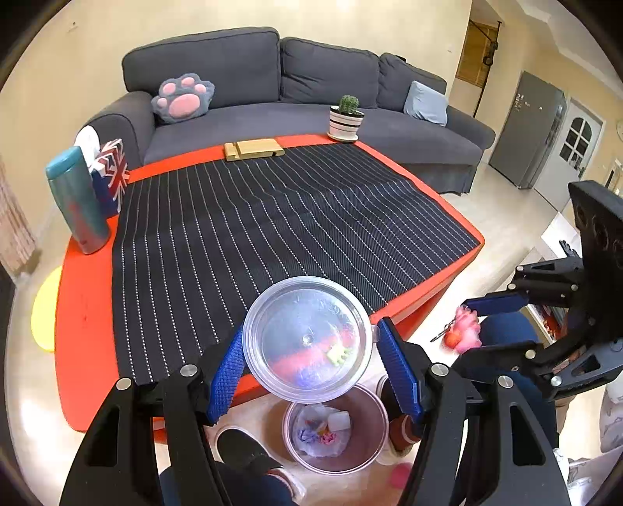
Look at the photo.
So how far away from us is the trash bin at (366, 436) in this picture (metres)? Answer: approximately 0.443 m
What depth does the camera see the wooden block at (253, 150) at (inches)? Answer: approximately 18.4 in
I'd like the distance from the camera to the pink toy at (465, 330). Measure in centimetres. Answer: approximately 13.4 cm
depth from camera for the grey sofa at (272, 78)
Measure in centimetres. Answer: approximately 95.3 cm
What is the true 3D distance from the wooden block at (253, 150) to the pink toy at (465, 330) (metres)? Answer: approximately 0.502 m
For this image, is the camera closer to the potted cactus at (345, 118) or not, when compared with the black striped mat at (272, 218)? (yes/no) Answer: no
